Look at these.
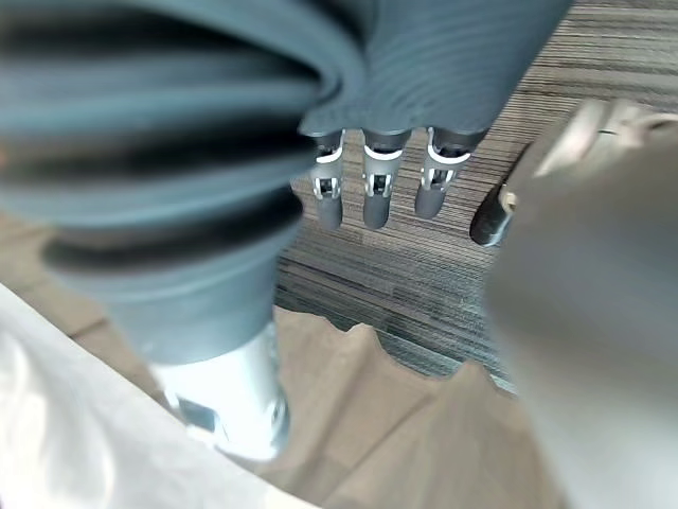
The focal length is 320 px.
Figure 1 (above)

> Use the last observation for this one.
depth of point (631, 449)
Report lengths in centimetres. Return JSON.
{"estimate_cm": 11.2}
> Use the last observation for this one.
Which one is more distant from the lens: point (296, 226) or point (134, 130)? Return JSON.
{"estimate": "point (296, 226)"}
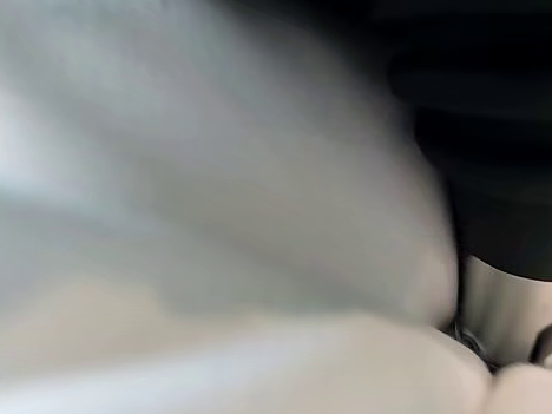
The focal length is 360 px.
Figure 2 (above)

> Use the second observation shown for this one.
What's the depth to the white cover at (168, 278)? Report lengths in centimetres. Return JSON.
{"estimate_cm": 9.8}
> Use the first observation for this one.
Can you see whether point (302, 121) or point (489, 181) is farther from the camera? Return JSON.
{"estimate": "point (489, 181)"}
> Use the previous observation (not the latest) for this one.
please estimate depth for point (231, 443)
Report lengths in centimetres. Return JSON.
{"estimate_cm": 9.0}
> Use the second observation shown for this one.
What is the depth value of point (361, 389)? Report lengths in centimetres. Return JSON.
{"estimate_cm": 11.3}
